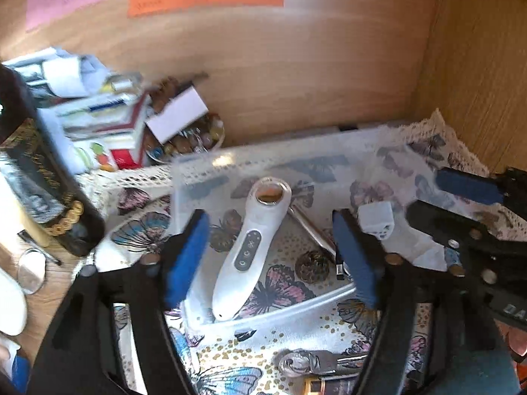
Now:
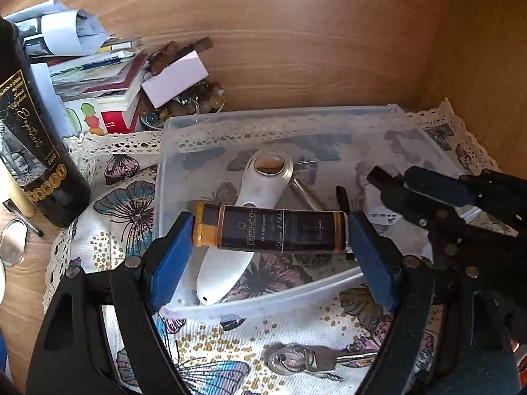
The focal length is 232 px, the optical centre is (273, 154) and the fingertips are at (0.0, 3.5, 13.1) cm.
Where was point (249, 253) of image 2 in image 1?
[256, 274]
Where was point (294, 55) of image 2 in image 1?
[288, 81]
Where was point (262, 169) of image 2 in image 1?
[263, 198]
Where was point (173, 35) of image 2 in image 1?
[171, 68]
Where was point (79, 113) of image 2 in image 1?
[89, 151]
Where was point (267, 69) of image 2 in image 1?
[263, 97]
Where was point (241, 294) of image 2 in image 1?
[251, 309]
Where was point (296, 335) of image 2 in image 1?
[300, 342]
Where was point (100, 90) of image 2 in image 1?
[107, 131]
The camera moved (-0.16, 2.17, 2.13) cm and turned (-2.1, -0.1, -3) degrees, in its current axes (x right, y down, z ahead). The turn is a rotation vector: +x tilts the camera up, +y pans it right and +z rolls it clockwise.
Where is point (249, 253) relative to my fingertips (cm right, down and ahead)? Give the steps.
Match in image 1: (256, 274)
Lens distortion: too large to triangulate
Estimated depth ≈ 16.1 cm
Right of the camera ≈ -1.8 cm
Down from the camera ≈ 7.4 cm
Offset = (right, down, depth) - fingertips = (-1.8, 7.4, 16.1) - (0.0, 3.5, 13.1) = (-1.8, 3.9, 3.0) cm
Between the fingers? no
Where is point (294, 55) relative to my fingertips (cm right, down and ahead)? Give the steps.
Match in image 1: (288, 81)
Lens distortion: too large to triangulate
Estimated depth ≈ 31.9 cm
Right of the camera ≈ 3.2 cm
Down from the camera ≈ -14.6 cm
Offset = (right, down, depth) - fingertips = (3.2, -14.6, 31.9) - (0.0, 3.5, 13.1) = (3.2, -18.1, 18.8) cm
Between the fingers? no
